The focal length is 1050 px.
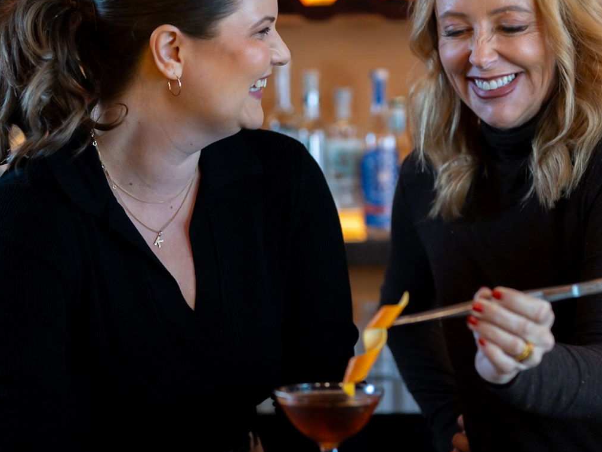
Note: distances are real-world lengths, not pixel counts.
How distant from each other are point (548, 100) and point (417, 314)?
385 millimetres

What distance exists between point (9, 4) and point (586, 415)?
97cm

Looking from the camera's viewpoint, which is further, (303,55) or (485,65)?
(303,55)

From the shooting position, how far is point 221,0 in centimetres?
141

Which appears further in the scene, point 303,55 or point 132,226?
point 303,55

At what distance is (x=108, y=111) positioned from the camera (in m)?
1.47

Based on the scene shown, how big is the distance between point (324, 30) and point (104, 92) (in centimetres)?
147

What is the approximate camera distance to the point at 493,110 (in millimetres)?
1493

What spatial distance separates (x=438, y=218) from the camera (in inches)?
63.9

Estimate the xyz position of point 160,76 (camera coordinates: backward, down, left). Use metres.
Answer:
(-1.44, -0.20, 0.19)

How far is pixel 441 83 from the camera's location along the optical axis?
66.1 inches

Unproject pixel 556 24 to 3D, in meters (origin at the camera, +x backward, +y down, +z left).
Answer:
(-1.45, -0.28, -0.36)

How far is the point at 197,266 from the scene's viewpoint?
1.47 meters

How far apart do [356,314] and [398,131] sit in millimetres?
517

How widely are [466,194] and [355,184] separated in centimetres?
110

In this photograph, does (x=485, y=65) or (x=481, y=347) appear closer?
(x=481, y=347)

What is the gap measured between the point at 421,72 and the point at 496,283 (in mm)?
457

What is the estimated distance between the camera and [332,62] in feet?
9.42

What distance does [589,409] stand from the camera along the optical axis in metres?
1.20

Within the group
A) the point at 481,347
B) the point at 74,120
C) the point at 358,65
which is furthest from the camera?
the point at 358,65

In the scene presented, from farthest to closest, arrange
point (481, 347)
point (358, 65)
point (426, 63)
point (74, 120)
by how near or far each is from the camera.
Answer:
1. point (358, 65)
2. point (426, 63)
3. point (74, 120)
4. point (481, 347)

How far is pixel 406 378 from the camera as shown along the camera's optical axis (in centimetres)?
180

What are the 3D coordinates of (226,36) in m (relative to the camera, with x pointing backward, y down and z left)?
(-1.42, -0.25, 0.10)
